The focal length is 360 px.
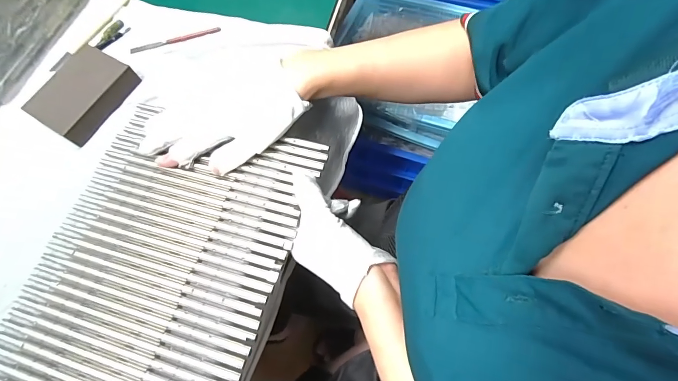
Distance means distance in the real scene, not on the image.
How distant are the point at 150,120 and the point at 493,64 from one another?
1.096ft

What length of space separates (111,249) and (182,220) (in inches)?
2.66

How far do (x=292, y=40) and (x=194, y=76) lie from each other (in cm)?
11.6

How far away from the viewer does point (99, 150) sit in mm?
363

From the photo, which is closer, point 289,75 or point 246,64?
point 289,75

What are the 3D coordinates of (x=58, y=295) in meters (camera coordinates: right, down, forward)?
(-0.243, 0.091, 0.310)

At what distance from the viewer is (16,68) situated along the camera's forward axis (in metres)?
0.394

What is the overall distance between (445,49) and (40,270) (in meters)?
0.424

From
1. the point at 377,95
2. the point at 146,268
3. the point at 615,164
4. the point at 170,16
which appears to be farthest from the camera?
the point at 170,16

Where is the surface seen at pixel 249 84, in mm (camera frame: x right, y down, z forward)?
(-92, -108, 366)

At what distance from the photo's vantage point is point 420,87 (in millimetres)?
368

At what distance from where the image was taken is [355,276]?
0.291m

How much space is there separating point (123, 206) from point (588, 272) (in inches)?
14.37

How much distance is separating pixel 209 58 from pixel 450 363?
0.376 metres

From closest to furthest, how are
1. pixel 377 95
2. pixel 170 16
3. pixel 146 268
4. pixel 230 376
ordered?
pixel 230 376 → pixel 146 268 → pixel 377 95 → pixel 170 16

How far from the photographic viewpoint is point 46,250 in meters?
0.327

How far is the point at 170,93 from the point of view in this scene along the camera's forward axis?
0.384 metres

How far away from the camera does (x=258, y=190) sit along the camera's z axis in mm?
338

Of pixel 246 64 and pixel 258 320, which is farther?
pixel 246 64

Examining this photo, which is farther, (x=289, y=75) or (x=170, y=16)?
(x=170, y=16)

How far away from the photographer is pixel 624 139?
160 millimetres

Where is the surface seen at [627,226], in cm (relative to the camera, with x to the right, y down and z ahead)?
(12.6, 1.6, 15.6)

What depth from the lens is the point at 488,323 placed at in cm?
19.7
